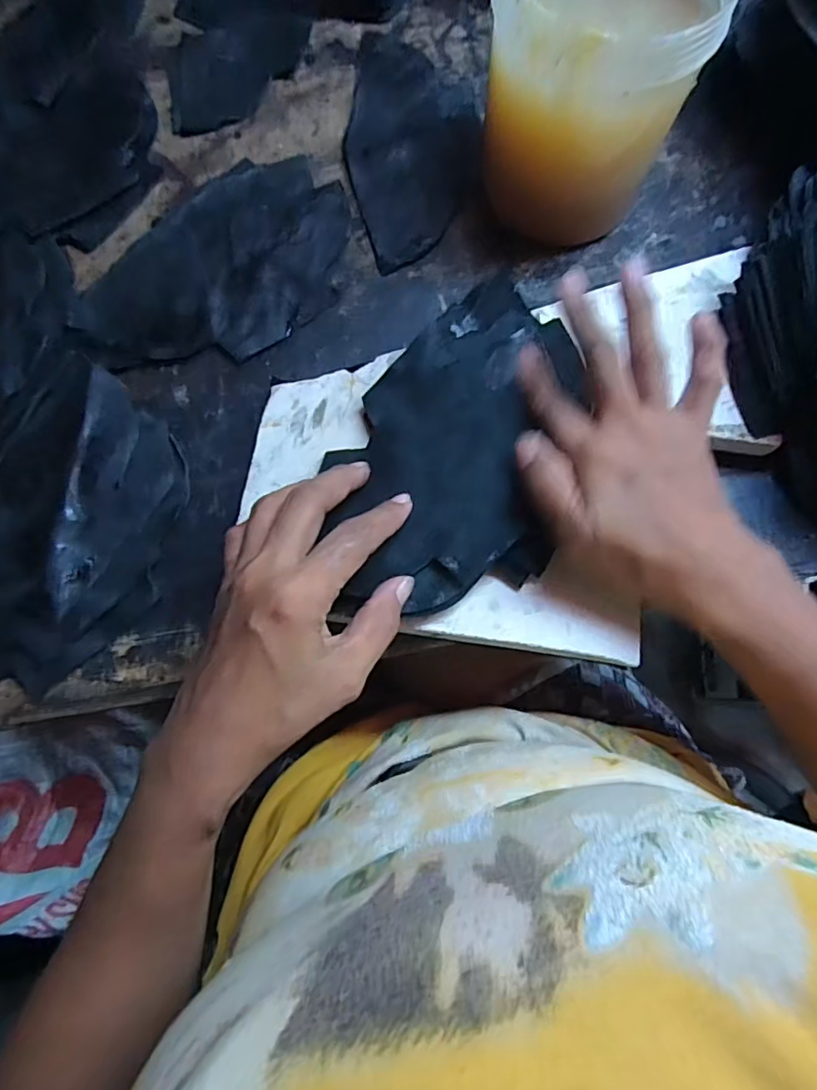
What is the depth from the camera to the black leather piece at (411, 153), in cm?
39.3
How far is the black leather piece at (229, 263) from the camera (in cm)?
36.6
